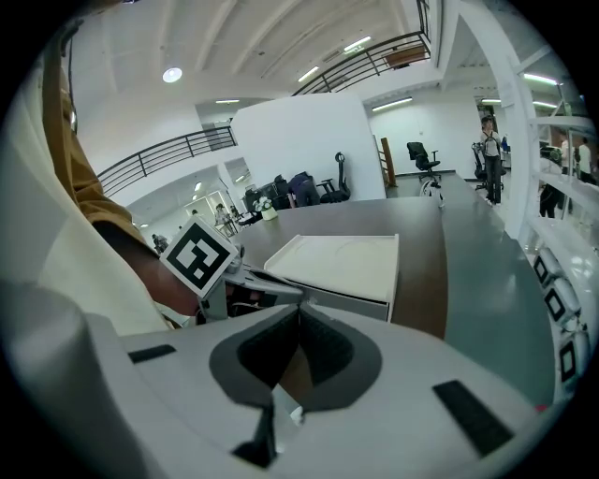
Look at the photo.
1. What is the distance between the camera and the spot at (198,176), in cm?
391.5
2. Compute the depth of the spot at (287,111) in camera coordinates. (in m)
2.551
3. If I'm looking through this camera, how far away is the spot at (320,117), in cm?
227.2
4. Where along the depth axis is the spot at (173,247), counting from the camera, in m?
0.119
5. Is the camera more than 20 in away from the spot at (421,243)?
no
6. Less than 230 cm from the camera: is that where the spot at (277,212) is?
yes
